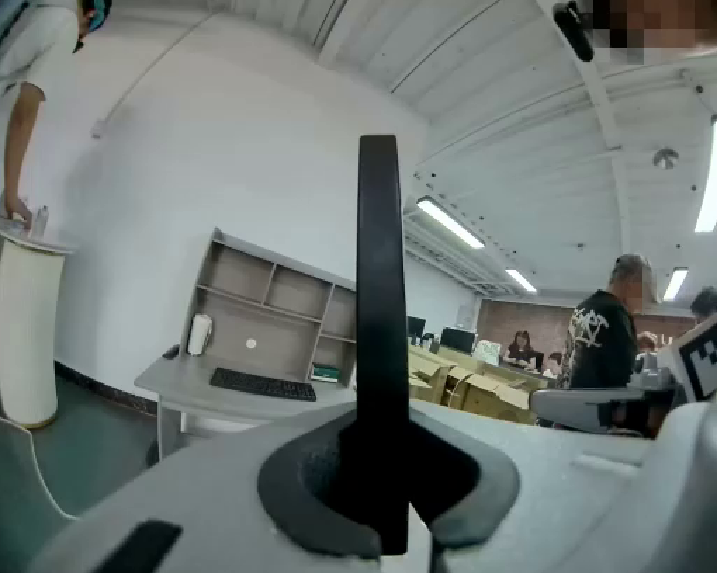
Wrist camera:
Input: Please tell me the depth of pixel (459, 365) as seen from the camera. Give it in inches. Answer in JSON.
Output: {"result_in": 99.5}
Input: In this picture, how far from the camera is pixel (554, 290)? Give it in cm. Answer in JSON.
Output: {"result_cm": 391.0}
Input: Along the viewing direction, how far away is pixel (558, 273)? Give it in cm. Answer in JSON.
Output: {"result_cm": 310.1}
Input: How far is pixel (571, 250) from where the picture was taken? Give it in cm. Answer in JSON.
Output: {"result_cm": 231.0}
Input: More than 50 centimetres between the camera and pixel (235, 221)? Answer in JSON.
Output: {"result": true}
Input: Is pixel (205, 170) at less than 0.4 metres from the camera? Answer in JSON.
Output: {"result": false}
